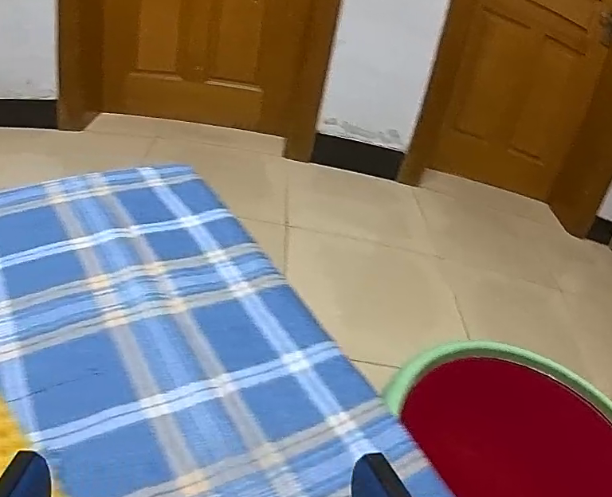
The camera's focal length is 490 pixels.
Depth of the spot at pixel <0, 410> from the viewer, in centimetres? 15.9
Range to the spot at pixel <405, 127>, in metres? 1.810
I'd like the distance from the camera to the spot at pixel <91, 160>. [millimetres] 1564
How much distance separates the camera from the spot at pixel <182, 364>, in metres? 0.254
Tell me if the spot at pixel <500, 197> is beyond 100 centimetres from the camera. yes
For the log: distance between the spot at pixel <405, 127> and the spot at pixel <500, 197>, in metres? 0.628
